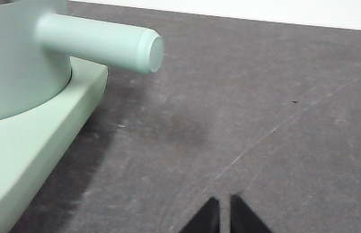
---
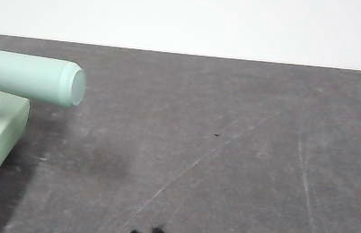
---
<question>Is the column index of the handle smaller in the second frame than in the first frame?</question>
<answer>Yes.</answer>
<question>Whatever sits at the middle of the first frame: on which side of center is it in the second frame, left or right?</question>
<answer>Left.</answer>
